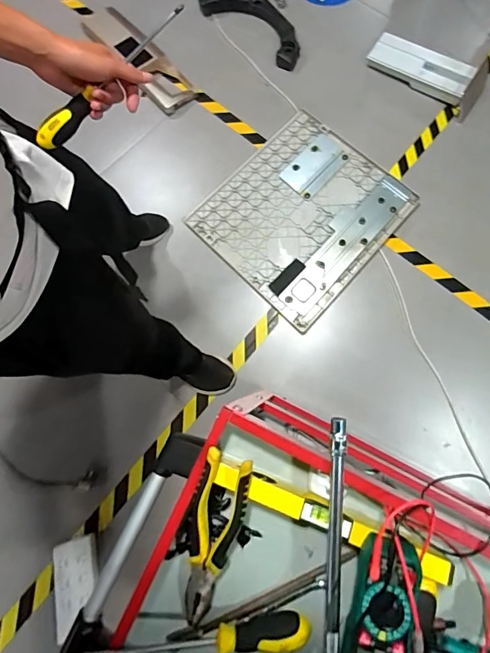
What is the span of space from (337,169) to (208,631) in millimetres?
1158

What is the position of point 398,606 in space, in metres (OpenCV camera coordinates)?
(0.164, 0.268, 0.483)

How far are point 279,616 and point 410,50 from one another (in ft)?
5.144

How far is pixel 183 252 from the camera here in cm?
133.0

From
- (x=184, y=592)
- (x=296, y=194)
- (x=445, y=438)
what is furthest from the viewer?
(x=296, y=194)

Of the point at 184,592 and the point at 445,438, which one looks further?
the point at 445,438

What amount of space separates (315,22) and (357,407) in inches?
55.57

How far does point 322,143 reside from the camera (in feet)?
4.192

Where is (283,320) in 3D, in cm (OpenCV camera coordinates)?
(12.8, -3.7, 125.8)

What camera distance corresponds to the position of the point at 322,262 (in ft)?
4.072

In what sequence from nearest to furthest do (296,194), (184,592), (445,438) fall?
(184,592)
(445,438)
(296,194)

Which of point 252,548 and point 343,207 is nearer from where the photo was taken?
point 252,548

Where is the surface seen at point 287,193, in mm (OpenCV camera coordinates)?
(151, -457, 1292)

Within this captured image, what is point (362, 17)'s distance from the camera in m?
1.298

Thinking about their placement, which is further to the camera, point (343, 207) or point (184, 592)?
point (343, 207)

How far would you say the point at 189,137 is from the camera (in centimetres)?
141.5

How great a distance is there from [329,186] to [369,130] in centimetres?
37.2

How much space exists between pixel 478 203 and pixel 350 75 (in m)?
0.688

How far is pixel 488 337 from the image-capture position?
1.158m

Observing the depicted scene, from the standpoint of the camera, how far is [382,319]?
1.232m

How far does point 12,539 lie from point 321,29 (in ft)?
6.091

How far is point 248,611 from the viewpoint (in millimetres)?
573

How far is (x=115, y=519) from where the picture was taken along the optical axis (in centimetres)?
125.6
